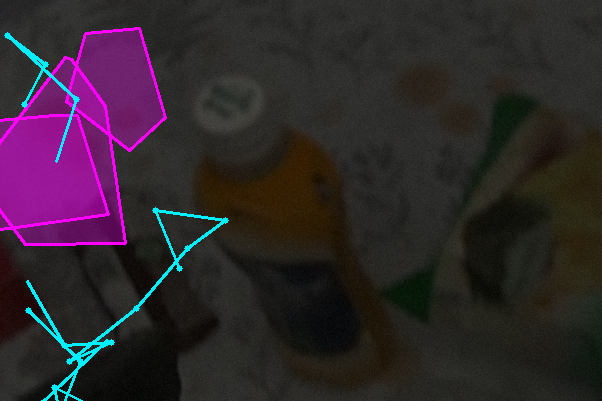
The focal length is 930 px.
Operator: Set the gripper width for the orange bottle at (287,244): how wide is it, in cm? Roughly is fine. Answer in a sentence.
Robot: For the orange bottle at (287,244), the width is 5 cm.
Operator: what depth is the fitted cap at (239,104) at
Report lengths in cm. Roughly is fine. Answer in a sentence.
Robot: Along the camera's viewing axis, the fitted cap at (239,104) is 36 cm out.
